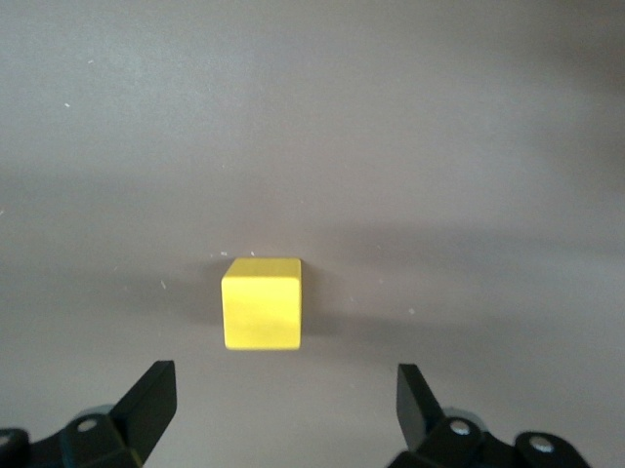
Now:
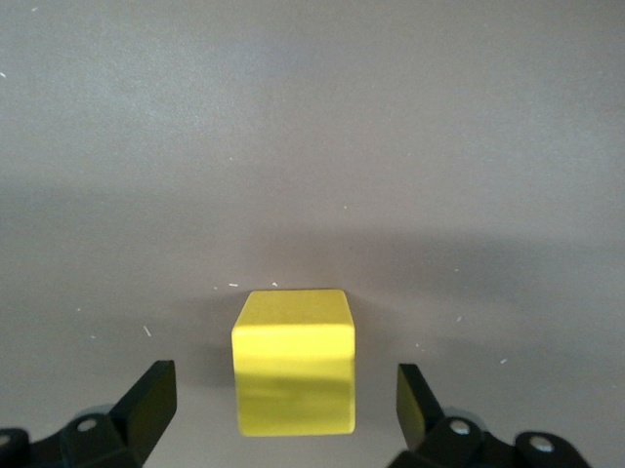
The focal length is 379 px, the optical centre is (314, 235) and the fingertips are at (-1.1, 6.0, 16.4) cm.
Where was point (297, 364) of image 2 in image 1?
[263, 302]
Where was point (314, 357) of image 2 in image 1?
[275, 298]
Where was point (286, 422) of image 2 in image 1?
[256, 339]
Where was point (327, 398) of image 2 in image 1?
[283, 324]
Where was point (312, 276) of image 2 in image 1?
[279, 249]
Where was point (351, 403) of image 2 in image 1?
[298, 328]
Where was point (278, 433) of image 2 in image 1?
[251, 345]
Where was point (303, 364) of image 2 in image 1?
[268, 302]
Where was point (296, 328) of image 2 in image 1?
[263, 279]
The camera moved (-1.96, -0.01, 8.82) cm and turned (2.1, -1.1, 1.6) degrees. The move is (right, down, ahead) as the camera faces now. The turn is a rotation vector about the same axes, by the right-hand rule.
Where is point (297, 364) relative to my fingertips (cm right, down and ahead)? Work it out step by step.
In image 1: (263, 302)
Lens distortion: small
Without the rotation = (263, 302) rotated by (-2.1, 1.1, -1.6) degrees = (272, 318)
Parallax in y = 318 - 364 = -46 px
Pixels from centre = 318 - 235 = 83 px
Depth = (focal length * move down - pixels from centre * move ahead) / parallax = (379 * (-0.01) - 83 * 8.82) / (-46) = (-3.79 - 732.06) / (-46) = -735.85 / (-46) = 16.0 cm
Right of the camera = (x - centre x) * depth / focal length = (297 - 314) * 16.0 / 379 = -0.7 cm
Down from the camera = (y - centre y) * depth / focal length = (364 - 235) * 16.0 / 379 = 5.4 cm
From the fingertips = (right, down, depth) - fingertips = (-0.7, 5.4, 16.0) - (-1.1, 6.0, 16.4) = (0.4, -0.6, -0.4) cm
Between the fingers? yes
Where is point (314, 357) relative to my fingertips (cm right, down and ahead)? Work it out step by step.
In image 1: (275, 298)
Lens distortion: small
Without the rotation = (275, 298) rotated by (-2.1, 1.1, -1.6) degrees = (284, 313)
Parallax in y = 313 - 357 = -44 px
Pixels from centre = 313 - 235 = 78 px
Depth = (focal length * move down - pixels from centre * move ahead) / parallax = (379 * (-0.01) - 78 * 8.82) / (-44) = (-3.79 - 687.96) / (-44) = -691.75 / (-44) = 15.7 cm
Right of the camera = (x - centre x) * depth / focal length = (314 - 314) * 15.7 / 379 = 0.0 cm
Down from the camera = (y - centre y) * depth / focal length = (357 - 235) * 15.7 / 379 = 5.1 cm
From the fingertips = (right, down, depth) - fingertips = (0.0, 5.1, 15.7) - (-1.1, 6.0, 16.4) = (1.1, -0.9, -0.7) cm
Between the fingers? yes
